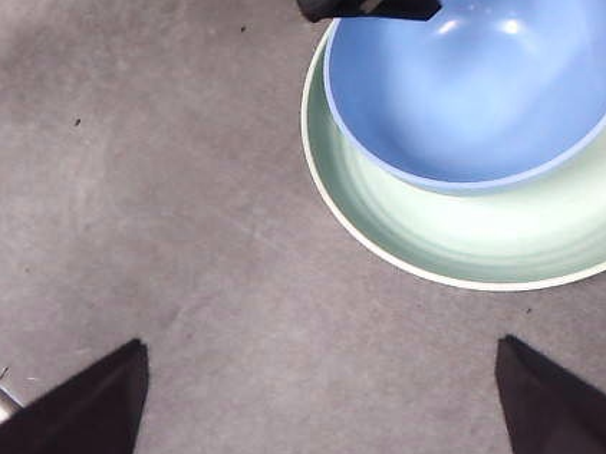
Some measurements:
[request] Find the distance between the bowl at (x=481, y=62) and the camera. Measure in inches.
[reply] The estimated depth of the bowl at (x=481, y=62) from the camera is 14 in.
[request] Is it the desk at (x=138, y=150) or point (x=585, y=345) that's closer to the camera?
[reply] Depth-wise, of the desk at (x=138, y=150) and point (x=585, y=345), the nearer is point (x=585, y=345).
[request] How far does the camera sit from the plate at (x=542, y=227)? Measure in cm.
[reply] The depth of the plate at (x=542, y=227) is 31 cm.
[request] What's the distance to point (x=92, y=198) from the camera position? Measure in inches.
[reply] Relative to the camera, point (x=92, y=198) sits at a depth of 16 in.
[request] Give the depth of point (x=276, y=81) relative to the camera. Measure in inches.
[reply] The camera is separated from point (x=276, y=81) by 15 in.
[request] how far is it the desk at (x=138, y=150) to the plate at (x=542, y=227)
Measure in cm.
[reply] From the desk at (x=138, y=150) to the plate at (x=542, y=227) it is 24 cm.
